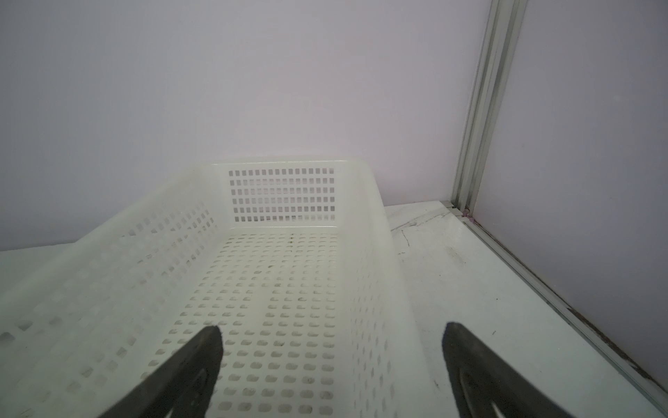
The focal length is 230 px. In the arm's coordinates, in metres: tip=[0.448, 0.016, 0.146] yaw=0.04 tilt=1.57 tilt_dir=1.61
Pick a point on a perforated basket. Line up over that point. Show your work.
Perforated basket: at (282, 195)
Spot straight below the gripper: below the picture
Gap right in the picture ≈ -0.070 m
Gap up in the picture ≈ 0.257 m
Picture right, in the arm's axes = (cos(yaw), sin(yaw)) = (cos(0.04), sin(0.04)) = (0.999, 0.040)
Picture up, in the arm's axes = (-sin(yaw), cos(yaw)) = (-0.040, 0.999)
Move = gap right × picture right + gap up × picture up = -0.070 × (0.999, 0.040) + 0.257 × (-0.040, 0.999) = (-0.080, 0.254) m
Target = tip + move = (0.448, 0.016) + (-0.080, 0.254) = (0.368, 0.270) m
Length of the move = √((-0.080)² + 0.254²) = 0.266 m
Lined up to begin with (within 0.02 m)? 0.266 ≥ 0.02, so no
